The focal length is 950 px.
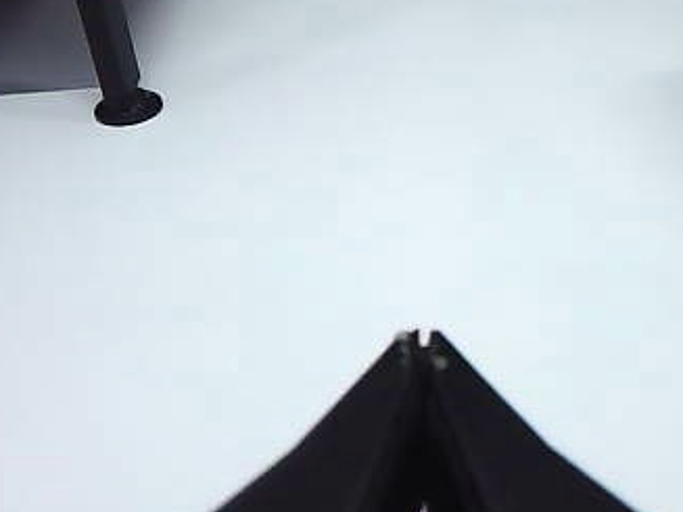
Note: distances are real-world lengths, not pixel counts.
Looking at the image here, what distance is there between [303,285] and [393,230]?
4.0cm

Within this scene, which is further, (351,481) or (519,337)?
(519,337)

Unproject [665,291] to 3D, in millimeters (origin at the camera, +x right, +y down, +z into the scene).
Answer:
(102, 11, 293)

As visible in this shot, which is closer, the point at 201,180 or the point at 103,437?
the point at 103,437

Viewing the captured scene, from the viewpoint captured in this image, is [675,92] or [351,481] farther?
[675,92]

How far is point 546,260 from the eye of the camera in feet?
1.020

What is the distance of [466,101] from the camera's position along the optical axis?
0.402m

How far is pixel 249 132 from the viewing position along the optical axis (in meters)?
0.397

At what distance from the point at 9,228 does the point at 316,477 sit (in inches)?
11.58

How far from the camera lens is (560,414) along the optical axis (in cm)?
26.0

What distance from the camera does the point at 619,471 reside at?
243 millimetres

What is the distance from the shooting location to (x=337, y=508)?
86 millimetres

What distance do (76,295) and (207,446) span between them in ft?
0.282

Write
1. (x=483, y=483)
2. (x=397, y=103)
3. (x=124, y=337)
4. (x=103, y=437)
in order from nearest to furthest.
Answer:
(x=483, y=483)
(x=103, y=437)
(x=124, y=337)
(x=397, y=103)

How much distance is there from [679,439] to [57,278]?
0.676 ft

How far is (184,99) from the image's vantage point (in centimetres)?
42.7

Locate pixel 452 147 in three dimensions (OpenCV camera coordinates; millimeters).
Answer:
(44, -43, 373)

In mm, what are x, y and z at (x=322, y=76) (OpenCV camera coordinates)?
(-9, -82, 432)

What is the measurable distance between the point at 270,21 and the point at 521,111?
0.525 feet

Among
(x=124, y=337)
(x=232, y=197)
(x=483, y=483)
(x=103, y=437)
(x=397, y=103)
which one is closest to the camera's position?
(x=483, y=483)

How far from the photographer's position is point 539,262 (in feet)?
1.022

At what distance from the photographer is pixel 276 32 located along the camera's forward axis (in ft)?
1.556

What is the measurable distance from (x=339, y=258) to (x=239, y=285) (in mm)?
34
